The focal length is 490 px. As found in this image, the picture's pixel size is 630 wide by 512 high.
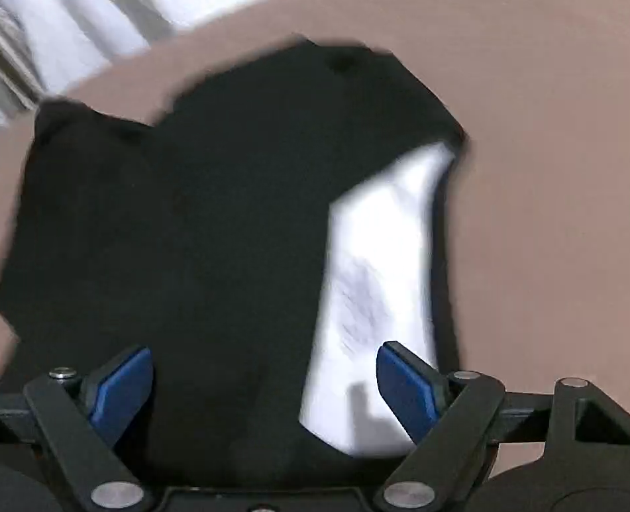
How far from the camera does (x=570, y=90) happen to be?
25.5 centimetres

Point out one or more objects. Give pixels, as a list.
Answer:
- garment (201, 212)

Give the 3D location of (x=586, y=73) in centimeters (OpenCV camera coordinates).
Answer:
(17.1, -11.0, 25.6)

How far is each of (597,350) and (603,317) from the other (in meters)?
0.01

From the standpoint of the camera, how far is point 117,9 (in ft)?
2.50

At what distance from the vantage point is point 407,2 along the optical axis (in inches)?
16.15

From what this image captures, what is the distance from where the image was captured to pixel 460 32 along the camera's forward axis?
1.127 feet

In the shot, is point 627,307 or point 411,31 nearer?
point 627,307

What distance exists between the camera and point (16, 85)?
3.694 feet

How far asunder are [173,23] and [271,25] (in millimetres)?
301

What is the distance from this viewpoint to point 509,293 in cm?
19.7

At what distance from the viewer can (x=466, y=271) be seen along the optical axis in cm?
21.3

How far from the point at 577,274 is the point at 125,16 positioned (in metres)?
0.86

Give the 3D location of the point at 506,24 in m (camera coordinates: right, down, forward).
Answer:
(0.151, -0.174, 0.326)

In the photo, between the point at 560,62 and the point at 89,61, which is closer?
the point at 560,62

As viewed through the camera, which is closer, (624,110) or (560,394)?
(560,394)

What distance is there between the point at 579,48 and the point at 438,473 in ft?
1.03

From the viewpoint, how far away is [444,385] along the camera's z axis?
0.328 ft
